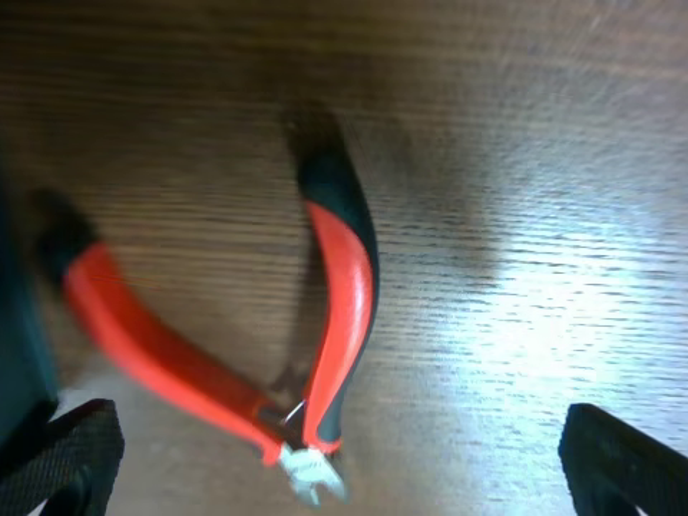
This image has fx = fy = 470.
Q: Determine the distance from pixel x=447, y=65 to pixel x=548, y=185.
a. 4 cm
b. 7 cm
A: a
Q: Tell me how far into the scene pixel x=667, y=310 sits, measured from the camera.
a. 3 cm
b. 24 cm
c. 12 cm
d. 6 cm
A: c
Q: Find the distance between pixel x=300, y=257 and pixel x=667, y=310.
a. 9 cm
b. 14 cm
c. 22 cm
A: a
